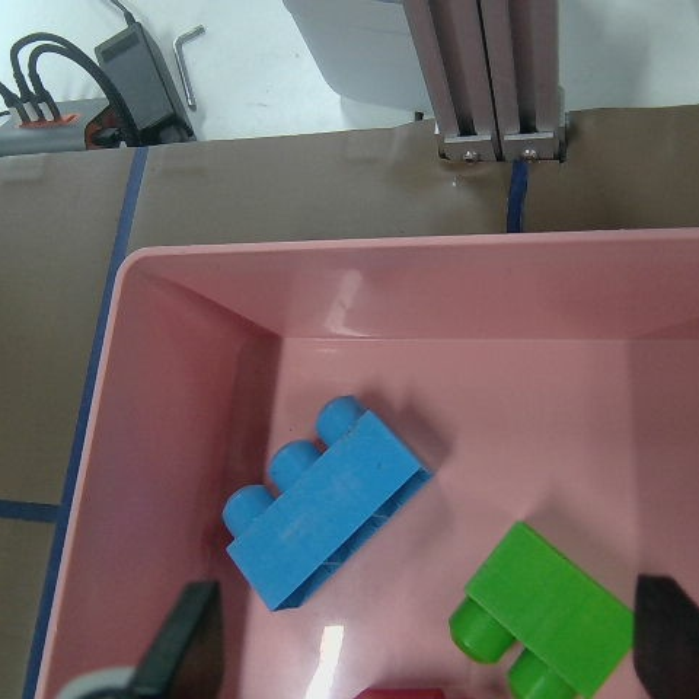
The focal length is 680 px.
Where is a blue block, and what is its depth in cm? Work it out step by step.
Position in the image: (328, 503)
Edge pixels: (242, 574), (390, 430)
Size in pixels = sqrt((390 - 242)^2 + (574 - 430)^2) = 206 px
Actual size: about 9.5 cm
Depth = focal length * actual size / size in pixels = 680 * 9.5 / 206 = 31.4 cm
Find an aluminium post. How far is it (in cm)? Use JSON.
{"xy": [497, 72], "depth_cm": 30.7}
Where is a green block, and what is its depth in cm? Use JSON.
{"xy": [546, 612], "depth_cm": 27.3}
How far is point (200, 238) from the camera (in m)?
0.418
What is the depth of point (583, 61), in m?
0.443
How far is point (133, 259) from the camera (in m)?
0.295
